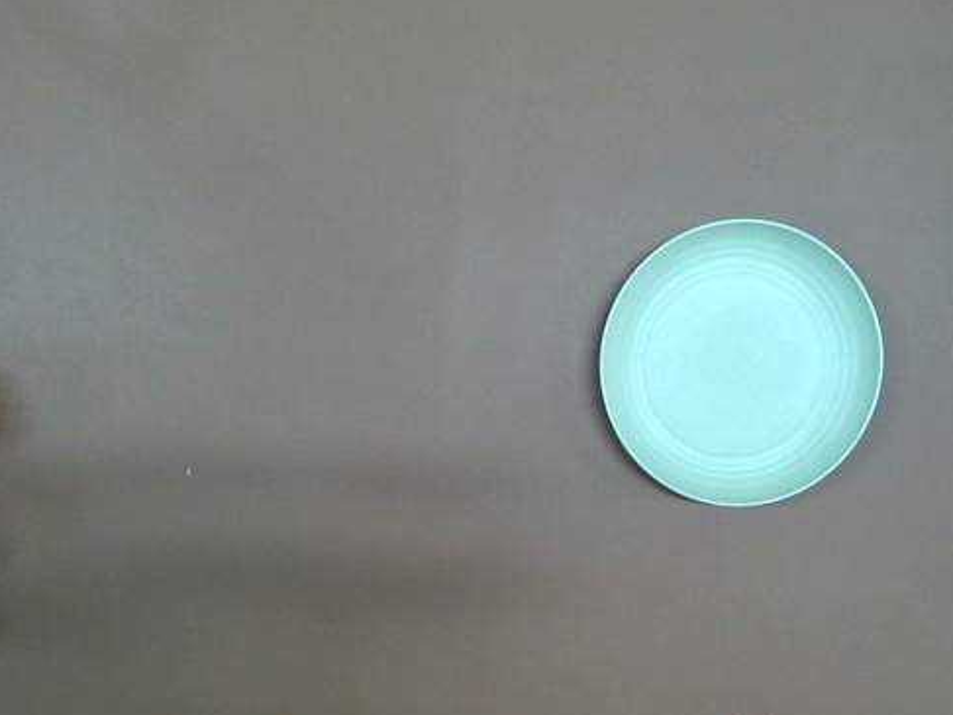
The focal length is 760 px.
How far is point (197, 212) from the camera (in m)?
0.593
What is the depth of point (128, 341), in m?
0.605
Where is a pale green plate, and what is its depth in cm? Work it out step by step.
Pixel: (740, 369)
Edges: (742, 220), (742, 504)
Apparent size = 504 - 220 = 284 px
True size: about 22.2 cm
Depth = focal length * true size / apparent size = 760 * 22.2 / 284 = 59.4 cm
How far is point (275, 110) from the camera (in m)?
0.584
